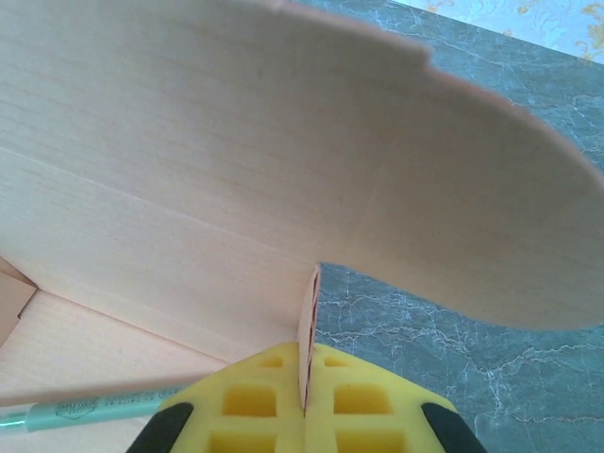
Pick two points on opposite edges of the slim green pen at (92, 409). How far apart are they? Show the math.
True size ≈ 1.1 cm
Endpoints: (91, 396), (94, 421)
Size in the image = √((94 - 91)² + (421 - 396)²) = 25 px
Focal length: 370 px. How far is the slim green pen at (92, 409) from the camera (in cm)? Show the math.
Distance = focal length × true size / size in the image = 370 × 1.1 / 25 = 16.3 cm
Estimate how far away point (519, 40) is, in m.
0.330
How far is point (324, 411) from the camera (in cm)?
6.2
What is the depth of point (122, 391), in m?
0.178
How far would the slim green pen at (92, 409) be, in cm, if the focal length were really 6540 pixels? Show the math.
Distance = focal length × true size / size in the image = 6540 × 1.1 / 25 = 287.8 cm
